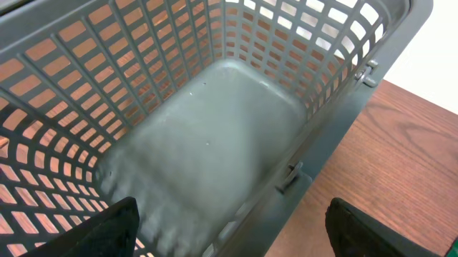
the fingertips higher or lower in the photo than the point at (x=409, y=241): Higher
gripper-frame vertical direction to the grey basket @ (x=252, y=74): Down
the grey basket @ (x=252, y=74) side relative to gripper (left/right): Right
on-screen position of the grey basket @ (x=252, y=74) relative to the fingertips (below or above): Above
